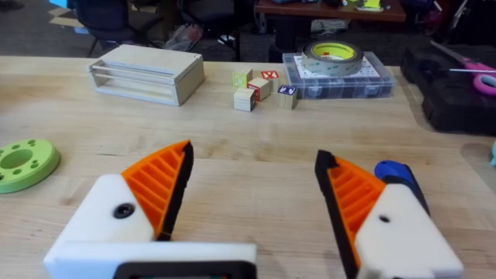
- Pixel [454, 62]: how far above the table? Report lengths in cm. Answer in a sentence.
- Its height is 6.6 centimeters.
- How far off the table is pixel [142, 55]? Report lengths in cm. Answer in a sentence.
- It's 5.2 centimeters up.
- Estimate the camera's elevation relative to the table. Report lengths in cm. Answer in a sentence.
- The camera is at 28.7 centimeters.
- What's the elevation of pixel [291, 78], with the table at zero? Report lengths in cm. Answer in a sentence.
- Its height is 3.2 centimeters.
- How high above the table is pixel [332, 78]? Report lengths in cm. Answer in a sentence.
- It's 3.4 centimeters up.
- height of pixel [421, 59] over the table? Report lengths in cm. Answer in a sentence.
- It's 5.5 centimeters up.
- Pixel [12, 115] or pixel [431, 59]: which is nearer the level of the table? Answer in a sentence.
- It's pixel [12, 115].
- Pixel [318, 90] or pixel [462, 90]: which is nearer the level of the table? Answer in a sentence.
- Pixel [318, 90] is lower.
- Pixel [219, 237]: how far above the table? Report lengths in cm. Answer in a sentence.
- Its height is 0.0 centimeters.
